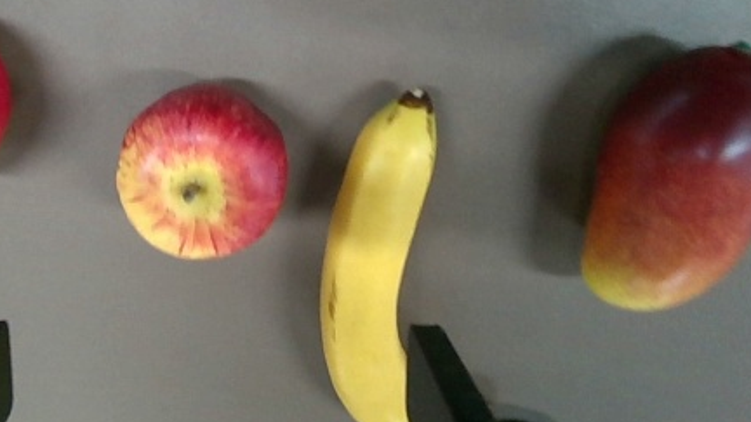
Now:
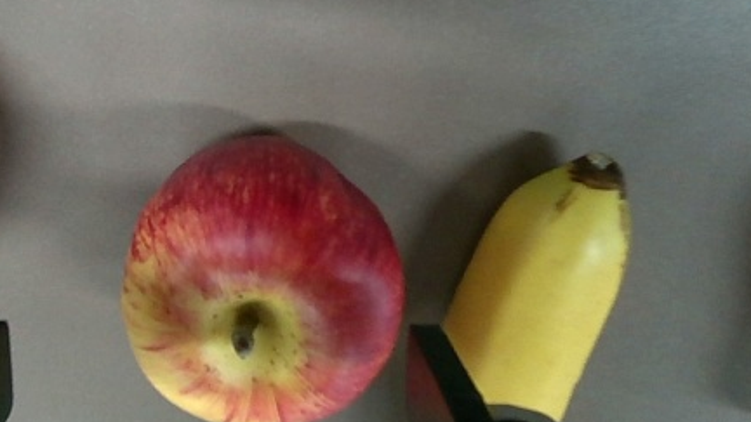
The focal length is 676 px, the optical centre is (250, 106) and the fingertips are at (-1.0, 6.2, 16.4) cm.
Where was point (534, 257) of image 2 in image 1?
[375, 152]
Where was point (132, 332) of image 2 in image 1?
[123, 192]
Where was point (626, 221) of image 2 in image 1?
[432, 128]
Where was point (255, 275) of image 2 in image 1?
[194, 151]
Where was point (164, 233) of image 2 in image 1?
[141, 130]
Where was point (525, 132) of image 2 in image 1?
[378, 80]
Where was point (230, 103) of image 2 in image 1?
[187, 67]
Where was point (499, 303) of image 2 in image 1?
[357, 183]
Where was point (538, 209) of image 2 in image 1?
[378, 122]
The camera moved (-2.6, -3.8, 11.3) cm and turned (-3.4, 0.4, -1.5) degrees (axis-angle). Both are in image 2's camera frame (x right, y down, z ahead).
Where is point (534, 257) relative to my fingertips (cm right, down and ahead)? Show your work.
Same point in image 1: (375, 152)
Lens distortion: small
With the camera's turn undone = (375, 152) rotated by (3.4, -0.4, 1.5) degrees = (369, 115)
Parallax in x = 369 - 534 = -165 px
Pixels from centre = 369 - 250 = 119 px
Depth = (focal length · move right - pixels from centre · move ahead) / parallax = (676 · (-2.6) - 119 · 11.3) / (-165) = (-1757.6 - 1344.7) / (-165) = -3102.3 / (-165) = 18.8 cm
Right of the camera = (x - centre x) · depth / focal length = (534 - 250) · 18.8 / 676 = 7.9 cm
Down from the camera = (y - centre y) · depth / focal length = (257 - 106) · 18.8 / 676 = 4.2 cm
From the fingertips = (right, down, depth) - fingertips = (7.9, 4.2, 18.8) - (-1.0, 6.2, 16.4) = (8.9, -2.0, 2.4) cm
Between the fingers? no
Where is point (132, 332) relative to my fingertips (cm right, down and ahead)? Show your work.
Same point in image 1: (123, 192)
Lens distortion: small
With the camera's turn undone = (123, 192) rotated by (3.4, -0.4, 1.5) degrees = (117, 148)
Parallax in y = 148 - 332 = -184 px
Pixels from centre = 148 - 106 = 42 px
Depth = (focal length · move down - pixels from centre · move ahead) / parallax = (676 · (-3.8) - 42 · 11.3) / (-184) = (-2568.8 - 474.6) / (-184) = -3043.4 / (-184) = 16.5 cm
Right of the camera = (x - centre x) · depth / focal length = (132 - 250) · 16.5 / 676 = -2.9 cm
Down from the camera = (y - centre y) · depth / focal length = (332 - 106) · 16.5 / 676 = 5.5 cm
From the fingertips = (right, down, depth) - fingertips = (-2.9, 5.5, 16.5) - (-1.0, 6.2, 16.4) = (-1.9, -0.7, 0.1) cm
Between the fingers? yes
